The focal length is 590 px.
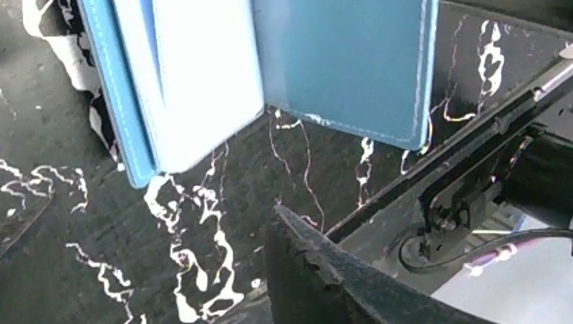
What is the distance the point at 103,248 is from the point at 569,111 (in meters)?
0.406

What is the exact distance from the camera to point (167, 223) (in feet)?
0.904

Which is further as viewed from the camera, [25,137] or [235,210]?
[235,210]

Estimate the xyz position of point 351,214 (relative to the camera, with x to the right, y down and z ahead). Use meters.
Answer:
(0.038, 0.032, 0.380)

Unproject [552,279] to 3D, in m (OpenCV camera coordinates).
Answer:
(0.267, 0.120, 0.670)

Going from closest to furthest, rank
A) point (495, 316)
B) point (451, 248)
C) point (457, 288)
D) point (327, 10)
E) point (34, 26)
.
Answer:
1. point (34, 26)
2. point (327, 10)
3. point (451, 248)
4. point (457, 288)
5. point (495, 316)

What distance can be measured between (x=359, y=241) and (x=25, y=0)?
27.5 cm

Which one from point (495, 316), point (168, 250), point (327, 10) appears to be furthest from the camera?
point (495, 316)

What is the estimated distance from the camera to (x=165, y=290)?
0.296m

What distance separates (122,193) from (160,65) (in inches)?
2.58

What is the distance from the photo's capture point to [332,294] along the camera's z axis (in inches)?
3.50

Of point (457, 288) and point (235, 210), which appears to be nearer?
point (235, 210)

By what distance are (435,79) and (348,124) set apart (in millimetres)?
153

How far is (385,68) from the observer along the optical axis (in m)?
0.218

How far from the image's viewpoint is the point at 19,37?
0.189 meters

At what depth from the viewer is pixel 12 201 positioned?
214 millimetres

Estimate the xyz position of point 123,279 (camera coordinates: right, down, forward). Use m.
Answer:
(-0.077, 0.056, 0.273)

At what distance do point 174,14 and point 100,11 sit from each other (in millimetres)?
28

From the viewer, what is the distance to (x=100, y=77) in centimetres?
20.6

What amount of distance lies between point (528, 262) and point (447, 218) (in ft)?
0.639

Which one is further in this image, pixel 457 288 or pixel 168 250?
pixel 457 288

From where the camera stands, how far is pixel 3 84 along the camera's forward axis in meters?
0.192

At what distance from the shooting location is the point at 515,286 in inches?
24.27
